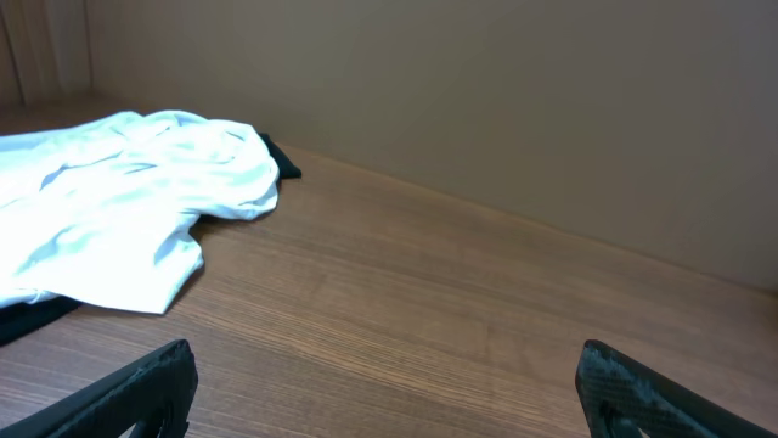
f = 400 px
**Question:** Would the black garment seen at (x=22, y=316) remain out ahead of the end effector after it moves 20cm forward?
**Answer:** no

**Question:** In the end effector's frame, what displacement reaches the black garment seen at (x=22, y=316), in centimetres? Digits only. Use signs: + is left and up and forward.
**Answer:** (24.2, -9.9, 13.2)

